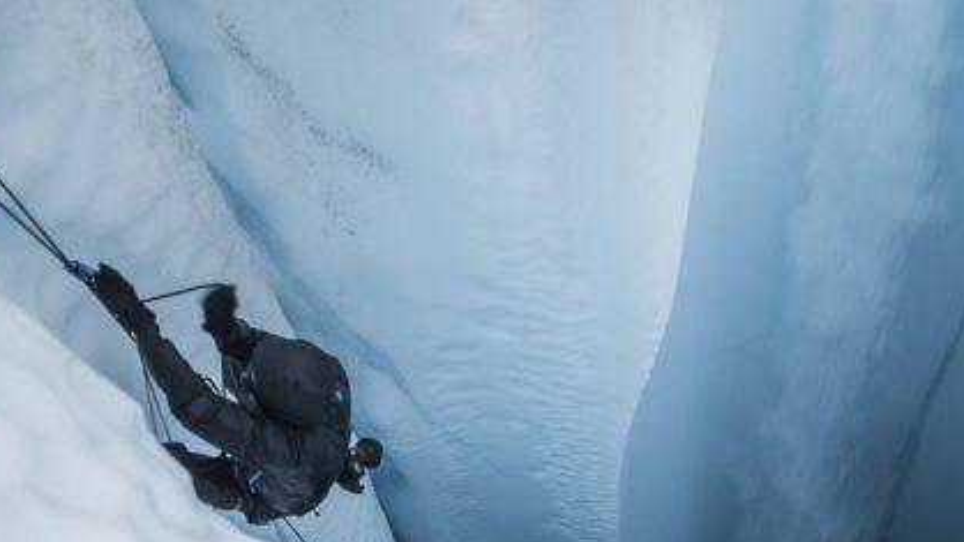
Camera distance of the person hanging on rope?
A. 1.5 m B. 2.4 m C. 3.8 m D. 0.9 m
C. 3.8 m
